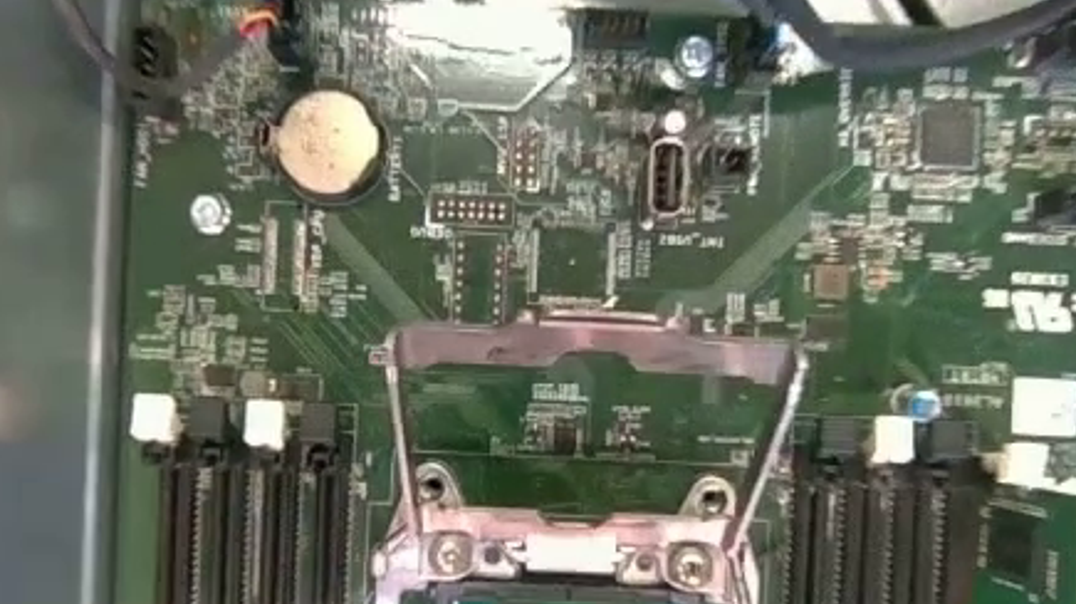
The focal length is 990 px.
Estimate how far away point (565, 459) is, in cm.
19.6
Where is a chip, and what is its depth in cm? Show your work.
Pixel: (946, 142)
Edges: (948, 102), (948, 169)
Size in the image = 169 − 102 = 67 px
Real size ≈ 1.3 cm
Depth = focal length × real size ÷ size in the image = 990 × 1.3 ÷ 67 = 19.2 cm
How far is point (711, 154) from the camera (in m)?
0.194
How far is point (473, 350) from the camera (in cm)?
18.9
